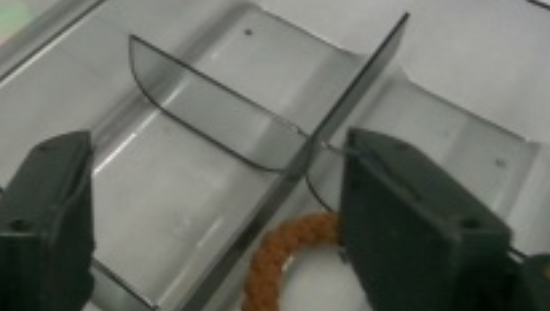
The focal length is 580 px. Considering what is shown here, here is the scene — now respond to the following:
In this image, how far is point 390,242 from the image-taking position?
8.8cm

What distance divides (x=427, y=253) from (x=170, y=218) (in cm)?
9.3

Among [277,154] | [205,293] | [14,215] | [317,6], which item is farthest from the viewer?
[317,6]

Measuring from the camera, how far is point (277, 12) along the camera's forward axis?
0.694 ft

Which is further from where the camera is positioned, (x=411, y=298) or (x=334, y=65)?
(x=334, y=65)

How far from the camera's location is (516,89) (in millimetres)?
185

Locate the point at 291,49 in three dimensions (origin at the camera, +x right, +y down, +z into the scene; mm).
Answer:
(5, -36, 204)

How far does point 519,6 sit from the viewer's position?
0.543 feet

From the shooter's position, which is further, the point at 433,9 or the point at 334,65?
the point at 334,65

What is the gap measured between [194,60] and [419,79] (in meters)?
0.073

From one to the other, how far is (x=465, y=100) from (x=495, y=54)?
21 millimetres

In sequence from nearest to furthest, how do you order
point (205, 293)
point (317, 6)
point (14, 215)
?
point (14, 215)
point (205, 293)
point (317, 6)

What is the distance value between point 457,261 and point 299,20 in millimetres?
149

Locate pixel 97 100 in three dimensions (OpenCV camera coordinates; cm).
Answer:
(-5.3, -1.6, 16.7)

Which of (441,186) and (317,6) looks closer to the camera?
(441,186)

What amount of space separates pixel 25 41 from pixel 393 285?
3.76 inches

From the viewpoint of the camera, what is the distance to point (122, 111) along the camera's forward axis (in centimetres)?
17.6

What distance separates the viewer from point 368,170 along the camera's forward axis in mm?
93

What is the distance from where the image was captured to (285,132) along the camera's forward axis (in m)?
0.154

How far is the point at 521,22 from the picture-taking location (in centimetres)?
16.8

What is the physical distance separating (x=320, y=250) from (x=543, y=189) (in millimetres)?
72

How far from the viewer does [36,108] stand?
0.140 m

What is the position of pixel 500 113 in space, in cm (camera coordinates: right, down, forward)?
(6.7, -1.3, 19.4)
